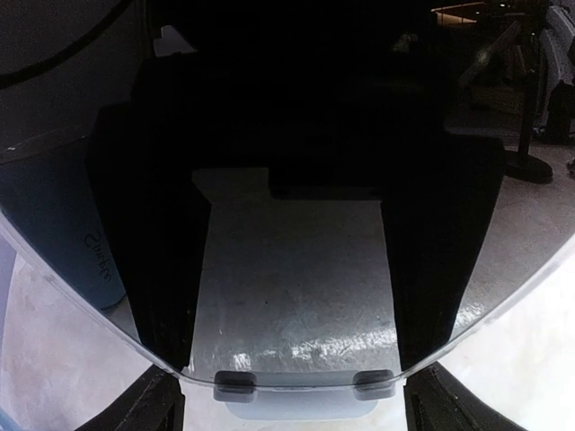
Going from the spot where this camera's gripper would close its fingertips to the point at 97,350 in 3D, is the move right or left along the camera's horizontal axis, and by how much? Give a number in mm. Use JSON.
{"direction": "left", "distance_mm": 103}

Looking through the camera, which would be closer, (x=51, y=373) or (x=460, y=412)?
(x=460, y=412)

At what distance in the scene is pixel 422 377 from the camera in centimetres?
7.8

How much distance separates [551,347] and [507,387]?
37 millimetres

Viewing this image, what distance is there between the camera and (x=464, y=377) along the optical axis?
0.127 metres

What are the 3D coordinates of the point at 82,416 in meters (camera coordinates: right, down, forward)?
(-0.116, 0.112, 0.127)

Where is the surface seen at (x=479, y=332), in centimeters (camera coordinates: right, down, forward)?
(9.7, 5.9, 13.3)

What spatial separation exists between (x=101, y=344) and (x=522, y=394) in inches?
9.05

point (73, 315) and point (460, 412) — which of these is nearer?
point (460, 412)

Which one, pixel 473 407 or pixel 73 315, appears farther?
pixel 73 315

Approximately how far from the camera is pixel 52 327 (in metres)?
0.142

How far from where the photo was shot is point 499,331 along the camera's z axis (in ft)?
0.434

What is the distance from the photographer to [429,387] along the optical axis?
7.3 cm

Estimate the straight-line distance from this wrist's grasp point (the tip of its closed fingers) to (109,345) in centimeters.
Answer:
10.7

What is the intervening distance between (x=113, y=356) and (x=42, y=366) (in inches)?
2.30

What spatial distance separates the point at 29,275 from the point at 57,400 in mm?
79

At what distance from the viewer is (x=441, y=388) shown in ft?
0.222

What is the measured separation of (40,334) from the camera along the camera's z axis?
140mm

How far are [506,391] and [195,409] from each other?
16.0cm

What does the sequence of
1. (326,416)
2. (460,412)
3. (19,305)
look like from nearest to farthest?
(460,412) < (326,416) < (19,305)

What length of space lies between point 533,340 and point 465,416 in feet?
0.400

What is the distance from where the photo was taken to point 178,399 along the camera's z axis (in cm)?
9.0

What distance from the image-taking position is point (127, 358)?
13.7 cm

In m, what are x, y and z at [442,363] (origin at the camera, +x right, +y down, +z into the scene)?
(0.075, 0.071, 0.130)

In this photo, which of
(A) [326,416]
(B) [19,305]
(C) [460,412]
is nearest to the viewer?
(C) [460,412]

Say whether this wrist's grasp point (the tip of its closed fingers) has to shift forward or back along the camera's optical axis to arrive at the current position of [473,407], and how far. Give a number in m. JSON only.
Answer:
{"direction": "back", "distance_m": 0.037}

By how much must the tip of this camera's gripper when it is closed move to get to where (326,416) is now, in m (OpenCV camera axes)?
(0.016, 0.041, 0.030)
